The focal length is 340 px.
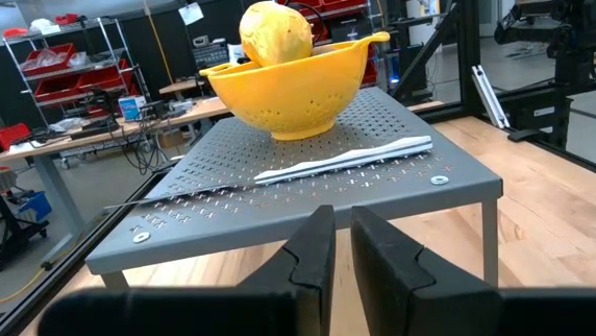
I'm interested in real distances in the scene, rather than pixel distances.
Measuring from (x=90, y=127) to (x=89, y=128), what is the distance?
0.013m

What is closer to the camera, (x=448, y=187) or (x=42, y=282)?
(x=448, y=187)

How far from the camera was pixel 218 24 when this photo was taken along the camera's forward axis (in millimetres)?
4618

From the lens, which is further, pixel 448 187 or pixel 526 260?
pixel 526 260

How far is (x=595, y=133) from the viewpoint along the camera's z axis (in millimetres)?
2297

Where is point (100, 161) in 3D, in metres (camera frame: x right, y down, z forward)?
(-2.480, -0.086, 4.339)

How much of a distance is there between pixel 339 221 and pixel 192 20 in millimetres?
5017

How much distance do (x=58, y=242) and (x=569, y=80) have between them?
10.575 feet

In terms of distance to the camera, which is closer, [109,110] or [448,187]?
[448,187]

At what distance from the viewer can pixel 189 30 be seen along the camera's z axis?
180.71 inches

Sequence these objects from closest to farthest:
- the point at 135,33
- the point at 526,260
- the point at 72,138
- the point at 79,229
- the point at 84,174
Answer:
the point at 526,260 < the point at 72,138 < the point at 79,229 < the point at 84,174 < the point at 135,33

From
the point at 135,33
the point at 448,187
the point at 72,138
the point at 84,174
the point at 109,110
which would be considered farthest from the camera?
the point at 135,33

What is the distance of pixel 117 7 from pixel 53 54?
3.319ft

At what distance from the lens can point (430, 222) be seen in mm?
404

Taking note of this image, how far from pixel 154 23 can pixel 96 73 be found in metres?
1.024

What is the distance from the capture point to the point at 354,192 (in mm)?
191

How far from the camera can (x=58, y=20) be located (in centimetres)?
426.3

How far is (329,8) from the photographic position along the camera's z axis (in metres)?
4.210

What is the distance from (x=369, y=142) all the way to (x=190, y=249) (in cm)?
14.9

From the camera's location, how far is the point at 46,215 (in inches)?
122.76

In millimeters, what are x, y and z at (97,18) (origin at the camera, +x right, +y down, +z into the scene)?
(-2596, -1941, 4442)

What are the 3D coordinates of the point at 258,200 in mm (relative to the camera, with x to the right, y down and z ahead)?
(-24, 20, 209)

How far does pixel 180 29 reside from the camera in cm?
458.7
